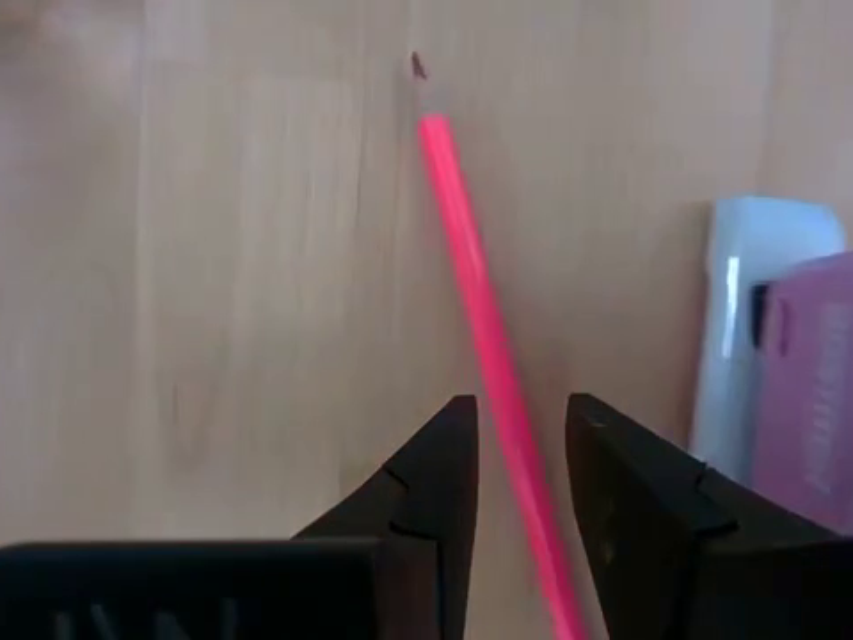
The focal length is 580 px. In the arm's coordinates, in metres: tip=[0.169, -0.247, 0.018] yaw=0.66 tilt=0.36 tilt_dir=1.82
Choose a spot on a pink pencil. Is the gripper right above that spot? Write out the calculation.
Pink pencil: at (502, 384)
Going straight down, the gripper lands at: (494, 408)
Error right in the image ≈ 0.001 m
Error up in the image ≈ 0.005 m
Image right, in the arm's axes = (cos(yaw), sin(yaw)) = (cos(0.66), sin(0.66)) = (0.790, 0.613)
Image up, in the arm's axes = (-sin(yaw), cos(yaw)) = (-0.613, 0.790)
Move = error right * image right + error up * image up = 0.001 * (0.790, 0.613) + 0.005 * (-0.613, 0.790) = (-0.002, 0.005) m
Target = tip + move = (0.169, -0.247) + (-0.002, 0.005) = (0.167, -0.242) m
Distance to move = sqrt((-0.002)^2 + 0.005^2) = 0.005 m
Lined up (within 0.02 m)? 0.005 < 0.02, so yes
